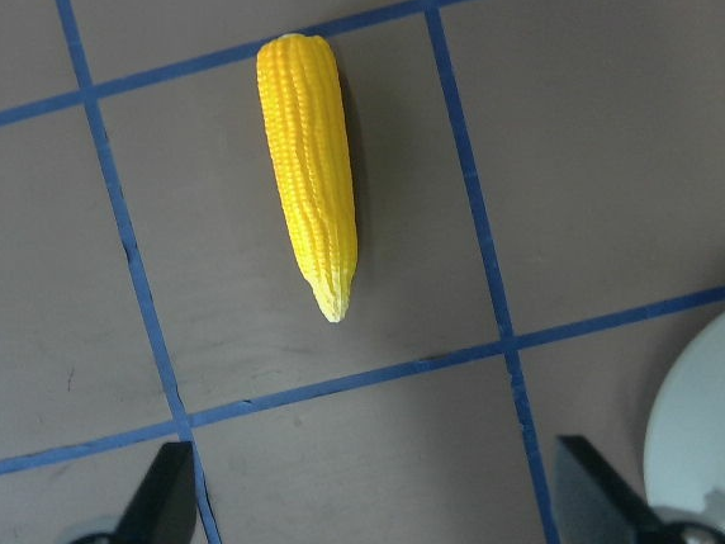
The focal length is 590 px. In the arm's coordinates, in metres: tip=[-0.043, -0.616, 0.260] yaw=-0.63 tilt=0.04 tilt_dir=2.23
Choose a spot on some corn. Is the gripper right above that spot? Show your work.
Corn: pixel (298, 80)
Spot straight below the gripper: (355, 290)
Gap right in the picture ≈ -0.035 m
Gap up in the picture ≈ 0.138 m
Picture right, in the arm's axes = (cos(yaw), sin(yaw)) = (cos(-0.63), sin(-0.63)) = (0.808, -0.589)
Picture up, in the arm's axes = (-sin(yaw), cos(yaw)) = (0.589, 0.808)
Move = gap right × picture right + gap up × picture up = -0.035 × (0.808, -0.589) + 0.138 × (0.589, 0.808) = (0.053, 0.132) m
New position = tip + move = (-0.043, -0.616) + (0.053, 0.132) = (0.010, -0.484) m
Length of the move = √(0.053² + 0.132²) = 0.142 m
Lined up (within 0.02 m)? 0.142 ≥ 0.02, so no
